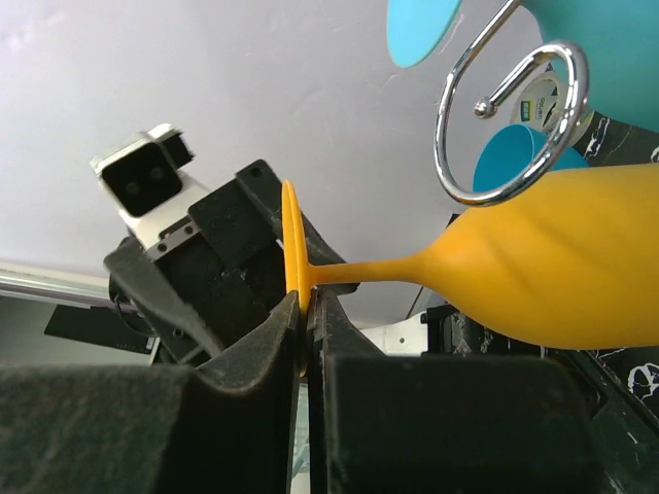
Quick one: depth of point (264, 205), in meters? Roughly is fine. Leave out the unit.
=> 0.25
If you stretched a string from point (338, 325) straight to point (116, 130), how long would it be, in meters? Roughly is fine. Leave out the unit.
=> 0.62
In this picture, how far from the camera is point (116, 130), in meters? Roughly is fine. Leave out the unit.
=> 0.60
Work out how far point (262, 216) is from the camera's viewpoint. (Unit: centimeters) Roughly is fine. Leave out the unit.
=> 27
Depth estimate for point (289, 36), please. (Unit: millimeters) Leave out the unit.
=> 558
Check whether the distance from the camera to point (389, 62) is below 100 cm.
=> yep
